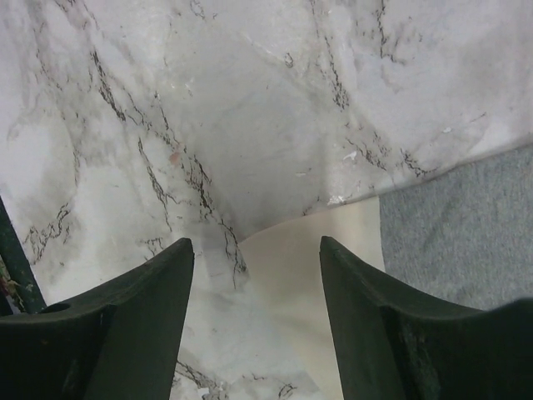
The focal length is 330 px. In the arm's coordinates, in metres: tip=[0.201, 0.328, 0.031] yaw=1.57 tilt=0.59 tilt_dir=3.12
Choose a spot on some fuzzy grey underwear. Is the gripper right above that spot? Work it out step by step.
Fuzzy grey underwear: pixel (454, 225)
Going straight down, the gripper lands at: (256, 230)
Error right in the picture: about 0.101 m
Error up in the picture: about 0.002 m
Picture right, in the arm's axes = (cos(yaw), sin(yaw)) = (cos(1.57), sin(1.57)) = (0.001, 1.000)
Picture up, in the arm's axes = (-sin(yaw), cos(yaw)) = (-1.000, 0.001)
Move = error right * picture right + error up * picture up = 0.101 * (0.001, 1.000) + 0.002 * (-1.000, 0.001) = (-0.002, 0.101) m
New position = tip + move = (0.201, 0.328) + (-0.002, 0.101) = (0.199, 0.429) m
Length of the move = sqrt((-0.002)^2 + 0.101^2) = 0.101 m
Lined up (within 0.02 m)? 0.101 >= 0.02, so no
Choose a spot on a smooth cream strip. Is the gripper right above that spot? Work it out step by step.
Smooth cream strip: pixel (308, 258)
Going straight down, the gripper lands at: (256, 230)
Error right in the picture: about 0.027 m
Error up in the picture: about -0.017 m
Picture right, in the arm's axes = (cos(yaw), sin(yaw)) = (cos(1.57), sin(1.57)) = (0.001, 1.000)
Picture up, in the arm's axes = (-sin(yaw), cos(yaw)) = (-1.000, 0.001)
Move = error right * picture right + error up * picture up = 0.027 * (0.001, 1.000) + (-0.017) * (-1.000, 0.001) = (0.017, 0.027) m
New position = tip + move = (0.201, 0.328) + (0.017, 0.027) = (0.218, 0.355) m
Length of the move = sqrt(0.017^2 + 0.027^2) = 0.032 m
Lined up (within 0.02 m)? 0.032 >= 0.02, so no
